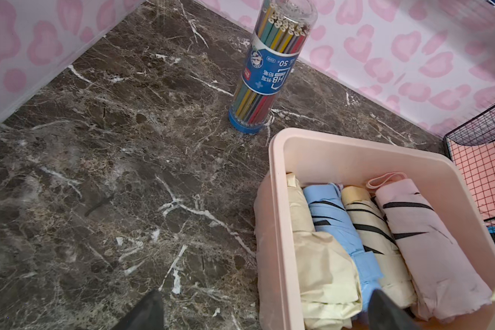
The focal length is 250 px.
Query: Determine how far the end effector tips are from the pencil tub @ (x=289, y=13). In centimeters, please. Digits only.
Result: 27.7
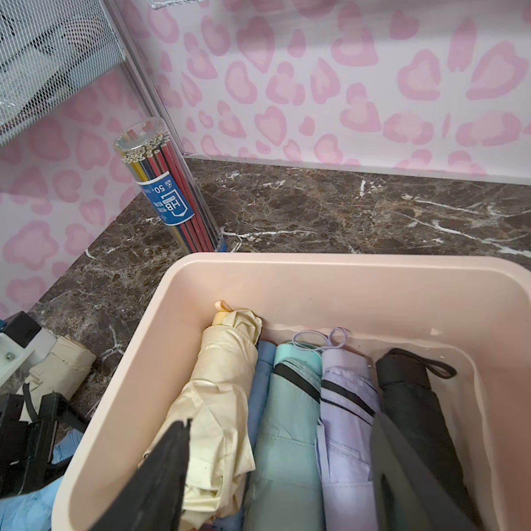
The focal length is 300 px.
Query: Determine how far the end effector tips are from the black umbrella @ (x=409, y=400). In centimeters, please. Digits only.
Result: 21.2
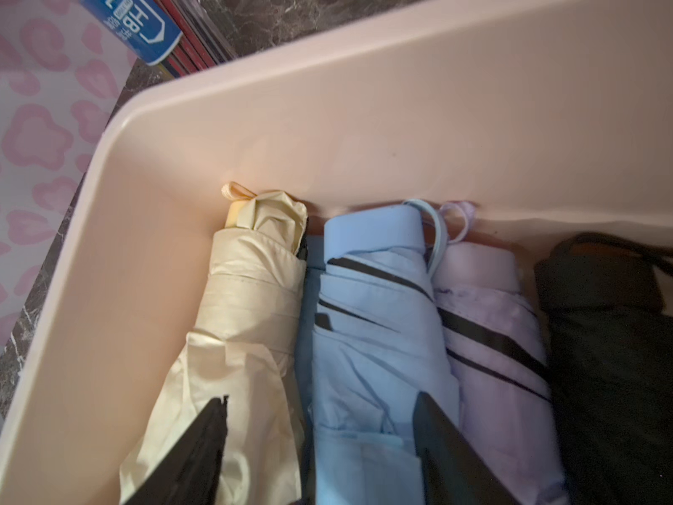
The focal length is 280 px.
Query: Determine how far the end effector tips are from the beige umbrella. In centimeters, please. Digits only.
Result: 4.5
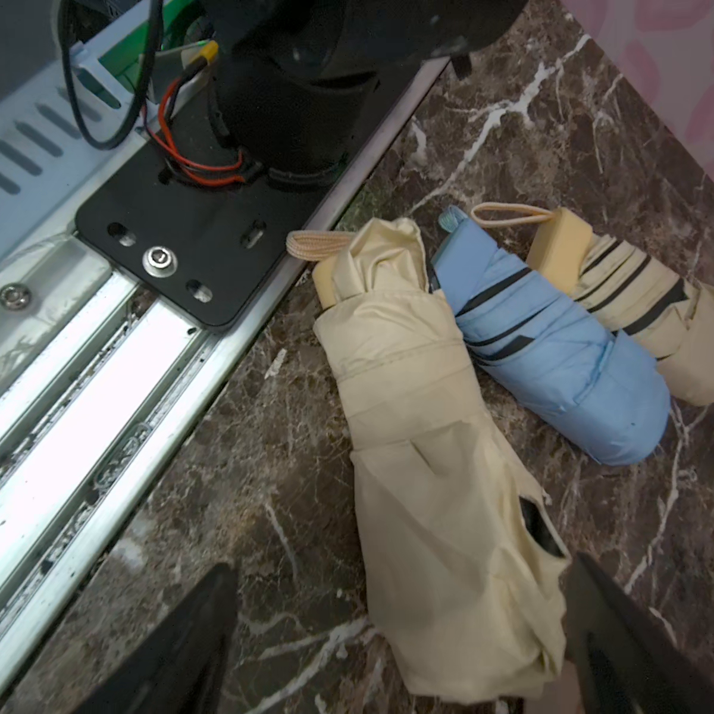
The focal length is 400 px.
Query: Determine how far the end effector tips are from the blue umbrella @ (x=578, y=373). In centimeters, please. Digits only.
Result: 15.9
